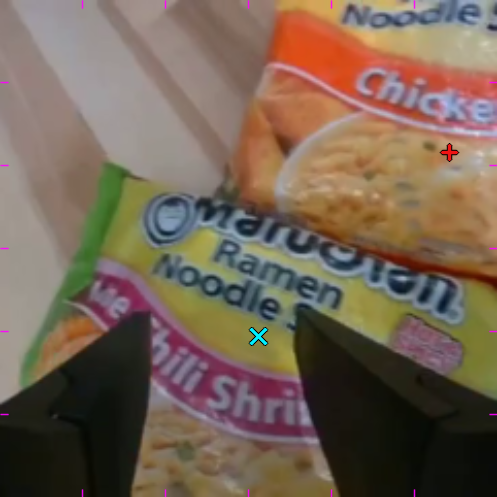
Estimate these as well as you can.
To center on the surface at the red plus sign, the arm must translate right.
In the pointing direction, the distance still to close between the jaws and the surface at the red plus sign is 2.9 centimetres.
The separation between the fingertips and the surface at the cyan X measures 1.5 centimetres.
